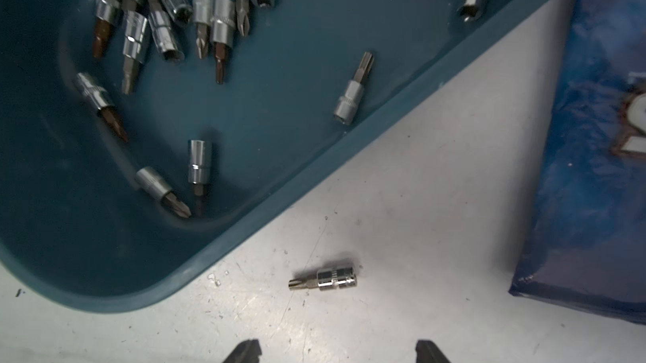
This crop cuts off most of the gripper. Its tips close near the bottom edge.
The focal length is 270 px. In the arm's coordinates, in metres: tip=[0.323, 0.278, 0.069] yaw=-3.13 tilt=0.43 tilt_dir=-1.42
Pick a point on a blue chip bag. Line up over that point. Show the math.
Blue chip bag: pixel (634, 162)
Going straight down, the gripper lands at: (346, 296)
Offset right in the picture ≈ 0.125 m
Offset up in the picture ≈ 0.068 m
Picture right, in the arm's axes = (cos(yaw), sin(yaw)) = (cos(-3.13), sin(-3.13)) = (-1.000, -0.012)
Picture up, in the arm's axes = (-sin(yaw), cos(yaw)) = (0.012, -1.000)
Move = offset right · picture right + offset up · picture up = 0.125 · (-1.000, -0.012) + 0.068 · (0.012, -1.000) = (-0.124, -0.070) m
Goal = tip + move = (0.323, 0.278) + (-0.124, -0.070) = (0.199, 0.208) m
Distance to move = √((-0.124)² + (-0.070)²) = 0.142 m
Lined up before the move (within 0.02 m)? 0.142 ≥ 0.02, so no
